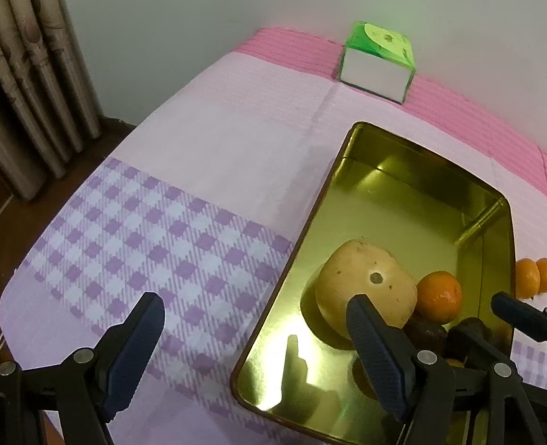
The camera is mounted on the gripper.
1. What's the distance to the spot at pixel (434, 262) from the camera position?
Approx. 225mm.
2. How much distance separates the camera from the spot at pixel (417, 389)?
Approx. 65mm.
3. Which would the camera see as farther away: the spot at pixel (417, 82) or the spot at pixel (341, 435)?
The spot at pixel (417, 82).
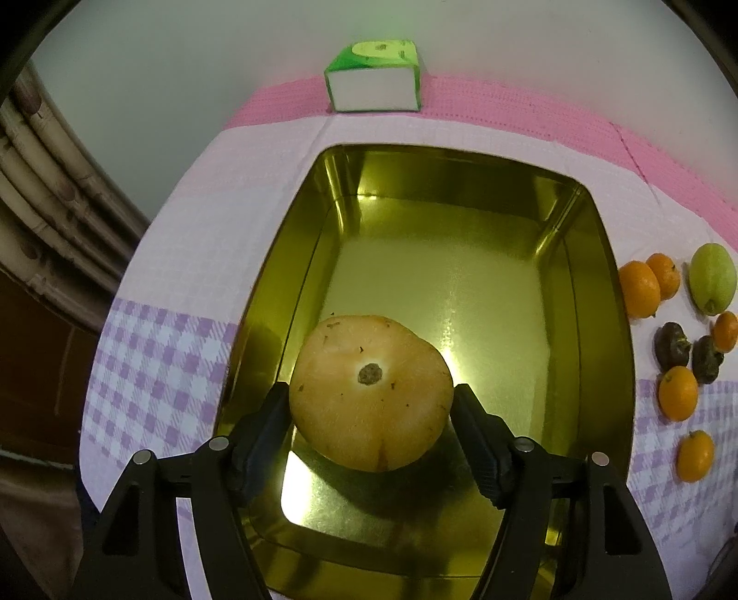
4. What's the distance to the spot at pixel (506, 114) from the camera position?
Approx. 240mm.
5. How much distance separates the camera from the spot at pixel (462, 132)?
Approx. 226mm.
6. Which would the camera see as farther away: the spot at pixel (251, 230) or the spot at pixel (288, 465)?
The spot at pixel (251, 230).
